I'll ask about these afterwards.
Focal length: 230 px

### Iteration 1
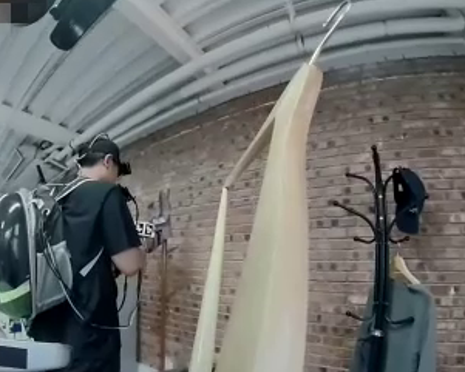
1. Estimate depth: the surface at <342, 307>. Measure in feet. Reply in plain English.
It's 3.5 feet away.

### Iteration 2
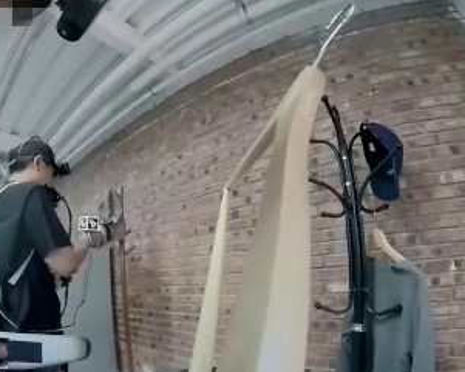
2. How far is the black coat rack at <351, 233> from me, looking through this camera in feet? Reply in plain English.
I'd estimate 2.4 feet.
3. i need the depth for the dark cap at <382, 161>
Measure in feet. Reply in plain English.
Its depth is about 2.7 feet.

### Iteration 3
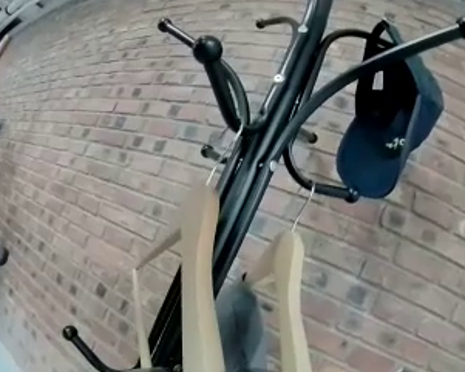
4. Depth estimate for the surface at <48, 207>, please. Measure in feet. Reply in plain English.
Around 2.5 feet.
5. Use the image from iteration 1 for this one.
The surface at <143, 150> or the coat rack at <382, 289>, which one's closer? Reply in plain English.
The coat rack at <382, 289> is the nearer one.
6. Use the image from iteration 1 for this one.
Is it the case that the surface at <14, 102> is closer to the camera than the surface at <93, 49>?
No.
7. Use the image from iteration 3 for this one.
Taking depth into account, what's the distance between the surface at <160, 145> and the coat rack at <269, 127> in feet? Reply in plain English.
1.6 feet or so.
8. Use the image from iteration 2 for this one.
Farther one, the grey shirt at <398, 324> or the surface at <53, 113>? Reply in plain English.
My answer is the surface at <53, 113>.
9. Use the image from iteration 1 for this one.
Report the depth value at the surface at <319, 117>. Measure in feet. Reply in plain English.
Roughly 5.0 feet.
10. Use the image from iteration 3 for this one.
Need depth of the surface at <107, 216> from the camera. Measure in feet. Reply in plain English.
2.2 feet or so.
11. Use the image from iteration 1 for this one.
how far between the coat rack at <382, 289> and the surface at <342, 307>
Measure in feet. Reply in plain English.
It comes to 1.2 feet.
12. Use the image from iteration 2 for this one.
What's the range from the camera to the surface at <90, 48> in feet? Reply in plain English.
Its depth is about 5.3 feet.
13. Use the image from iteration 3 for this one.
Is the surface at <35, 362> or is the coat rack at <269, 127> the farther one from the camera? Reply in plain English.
the surface at <35, 362>
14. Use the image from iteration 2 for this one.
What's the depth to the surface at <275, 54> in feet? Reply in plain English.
Roughly 4.7 feet from the viewpoint.
